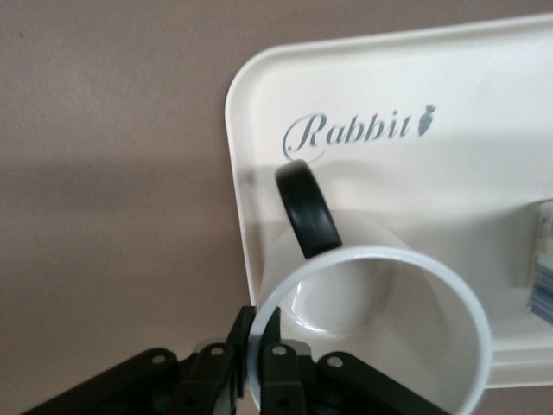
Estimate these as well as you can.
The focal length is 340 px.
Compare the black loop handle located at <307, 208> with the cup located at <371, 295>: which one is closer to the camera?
The black loop handle.

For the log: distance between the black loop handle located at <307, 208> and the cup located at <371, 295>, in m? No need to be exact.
0.11 metres.

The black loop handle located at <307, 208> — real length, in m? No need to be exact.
0.04 metres.

